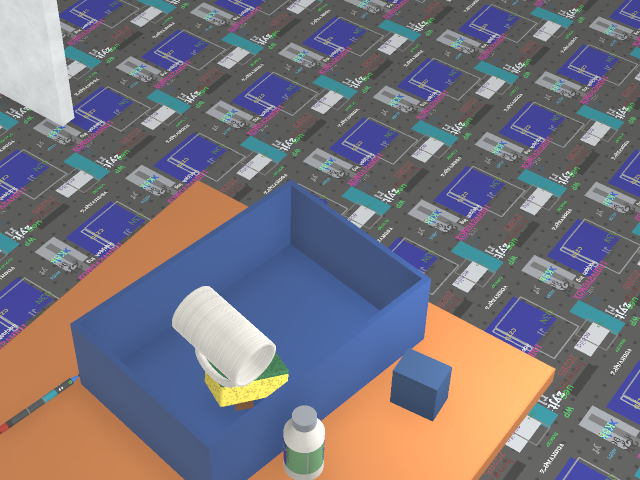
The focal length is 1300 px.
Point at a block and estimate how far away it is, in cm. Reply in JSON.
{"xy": [420, 384], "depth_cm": 162.7}
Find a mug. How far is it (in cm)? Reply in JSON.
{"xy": [223, 338], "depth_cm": 152.9}
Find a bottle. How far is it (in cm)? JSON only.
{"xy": [304, 444], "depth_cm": 154.5}
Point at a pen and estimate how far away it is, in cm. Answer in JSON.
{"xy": [37, 404], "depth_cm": 166.1}
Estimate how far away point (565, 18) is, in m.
3.428
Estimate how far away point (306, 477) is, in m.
1.591
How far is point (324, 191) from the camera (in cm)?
294.8
